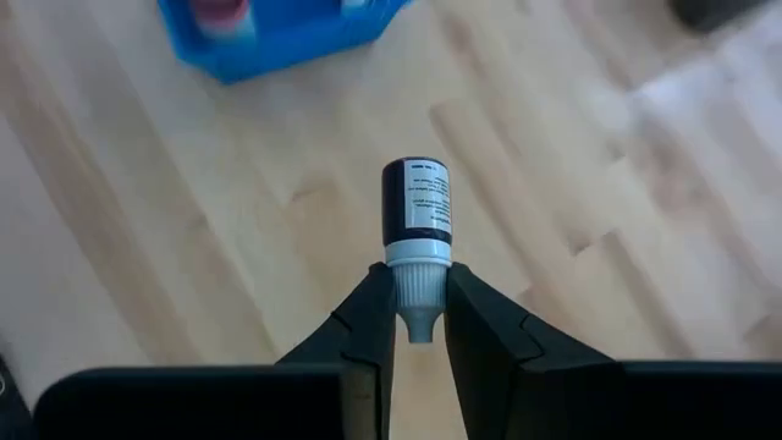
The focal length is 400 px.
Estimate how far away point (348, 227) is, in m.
0.28
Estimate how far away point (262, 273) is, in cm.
26.9
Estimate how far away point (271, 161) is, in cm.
28.2
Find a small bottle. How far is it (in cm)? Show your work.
Pixel: (417, 181)
Endpoints: (417, 158), (417, 342)
Apparent size = 342 - 158 = 184 px
Physical size ≈ 4.8 cm
Distance from the camera = focal length * physical size / apparent size = 400 * 4.8 / 184 = 10.4 cm
